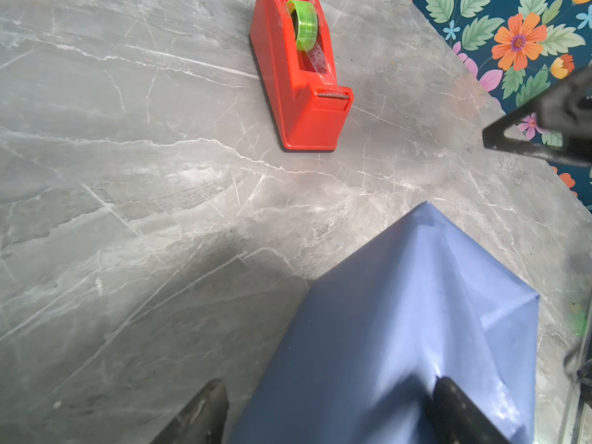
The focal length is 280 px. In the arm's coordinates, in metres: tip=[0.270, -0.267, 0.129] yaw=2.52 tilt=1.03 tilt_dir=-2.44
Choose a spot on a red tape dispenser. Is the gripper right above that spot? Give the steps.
Red tape dispenser: at (290, 35)
Spot straight below the gripper: (329, 396)
Error right in the picture ≈ -0.020 m
Error up in the picture ≈ 0.271 m
Picture right, in the arm's axes = (cos(yaw), sin(yaw)) = (cos(2.52), sin(2.52)) = (-0.813, 0.582)
Picture up, in the arm's axes = (-sin(yaw), cos(yaw)) = (-0.582, -0.813)
Move = error right × picture right + error up × picture up = -0.020 × (-0.813, 0.582) + 0.271 × (-0.582, -0.813) = (-0.141, -0.232) m
New position = tip + move = (0.270, -0.267) + (-0.141, -0.232) = (0.129, -0.499) m
Length of the move = √((-0.141)² + (-0.232)²) = 0.271 m
Lined up (within 0.02 m)? 0.271 ≥ 0.02, so no
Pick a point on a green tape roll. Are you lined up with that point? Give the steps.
Green tape roll: at (301, 9)
Spot straight below the gripper: (329, 396)
Error right in the picture ≈ -0.014 m
Error up in the picture ≈ 0.293 m
Picture right, in the arm's axes = (cos(yaw), sin(yaw)) = (cos(2.52), sin(2.52)) = (-0.813, 0.582)
Picture up, in the arm's axes = (-sin(yaw), cos(yaw)) = (-0.582, -0.813)
Move = error right × picture right + error up × picture up = -0.014 × (-0.813, 0.582) + 0.293 × (-0.582, -0.813) = (-0.159, -0.246) m
New position = tip + move = (0.270, -0.267) + (-0.159, -0.246) = (0.111, -0.513) m
Length of the move = √((-0.159)² + (-0.246)²) = 0.293 m
Lined up (within 0.02 m)? 0.293 ≥ 0.02, so no
